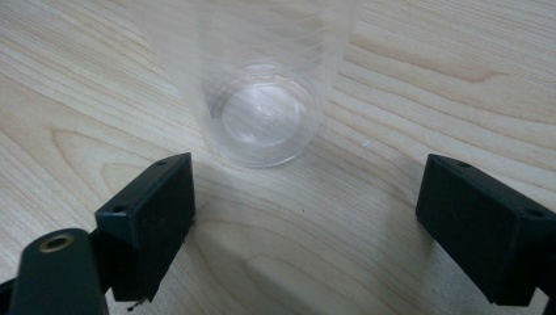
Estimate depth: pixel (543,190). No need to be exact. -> Around 11 cm.
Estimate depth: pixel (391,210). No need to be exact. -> Around 10 cm.
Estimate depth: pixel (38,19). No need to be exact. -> Around 15 cm.
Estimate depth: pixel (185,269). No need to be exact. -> Around 9 cm.
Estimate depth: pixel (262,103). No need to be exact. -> Around 12 cm.
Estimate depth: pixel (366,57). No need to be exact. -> Around 14 cm.
